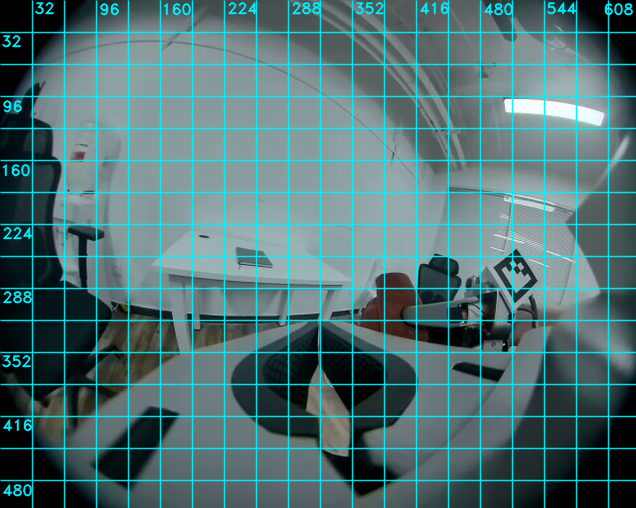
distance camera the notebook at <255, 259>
~73.2 centimeters

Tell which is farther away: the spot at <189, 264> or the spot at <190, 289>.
the spot at <190, 289>

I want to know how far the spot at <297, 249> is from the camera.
~133.5 centimeters

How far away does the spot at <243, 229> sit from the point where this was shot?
~107.9 centimeters

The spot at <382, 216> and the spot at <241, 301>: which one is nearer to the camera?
the spot at <241, 301>

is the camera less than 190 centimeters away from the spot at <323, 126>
yes

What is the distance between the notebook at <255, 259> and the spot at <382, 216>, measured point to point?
~177.0 centimeters

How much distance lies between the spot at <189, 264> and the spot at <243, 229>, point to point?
~66.9 centimeters

